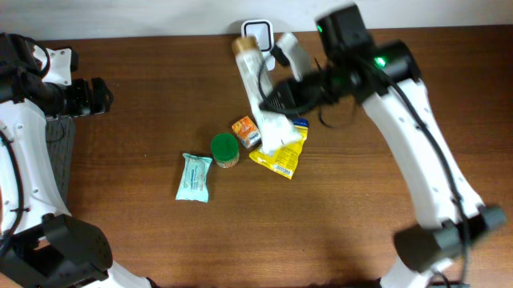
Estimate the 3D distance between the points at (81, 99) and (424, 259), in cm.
61.3
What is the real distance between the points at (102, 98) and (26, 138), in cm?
23.4
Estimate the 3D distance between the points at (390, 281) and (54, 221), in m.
0.545
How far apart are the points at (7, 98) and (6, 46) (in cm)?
11.5
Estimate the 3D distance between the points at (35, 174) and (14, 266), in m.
0.107
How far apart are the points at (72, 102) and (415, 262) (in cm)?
61.3
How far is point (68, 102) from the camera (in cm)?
64.5
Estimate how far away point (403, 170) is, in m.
0.468
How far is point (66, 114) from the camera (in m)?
0.671
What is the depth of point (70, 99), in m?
0.651
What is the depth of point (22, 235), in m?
0.425
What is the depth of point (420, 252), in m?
0.457
